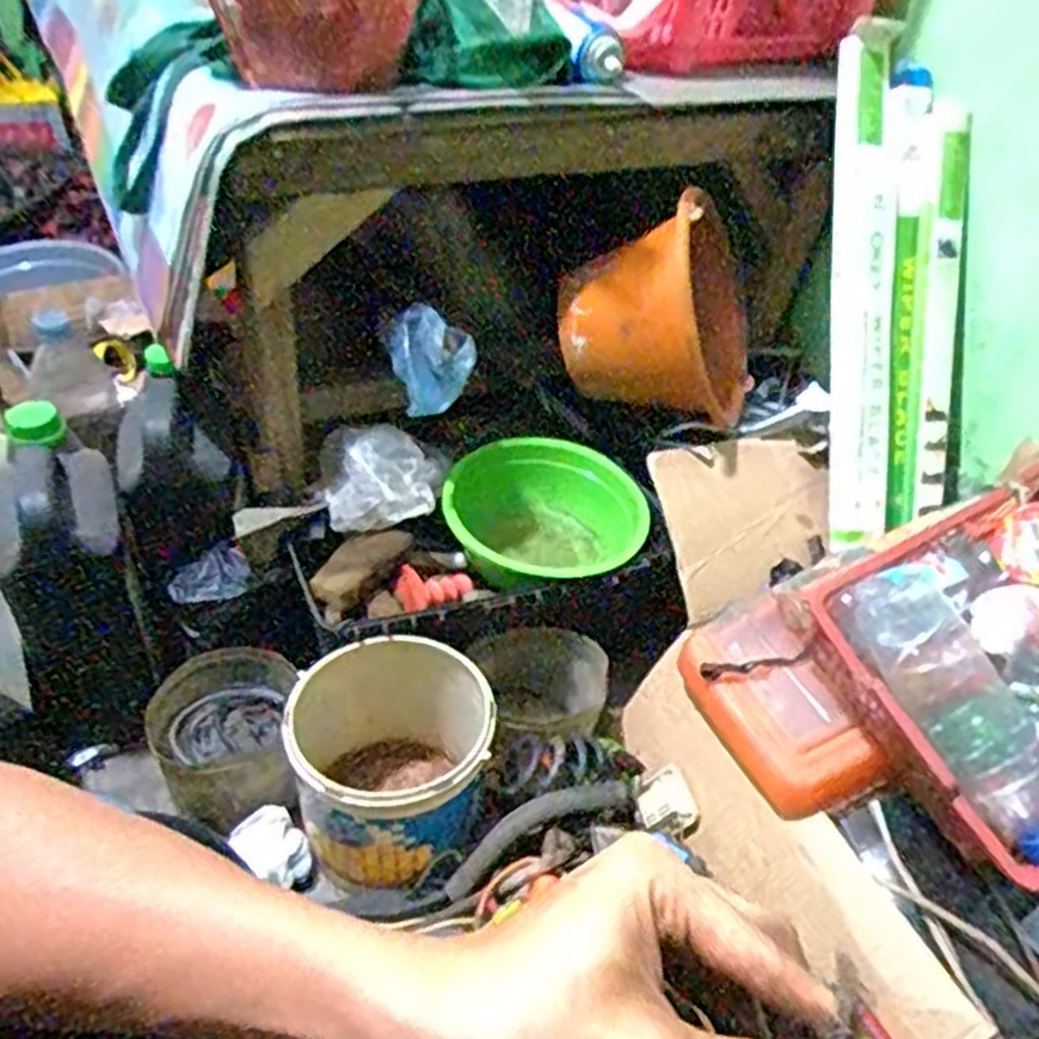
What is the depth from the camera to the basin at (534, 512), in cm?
99.5
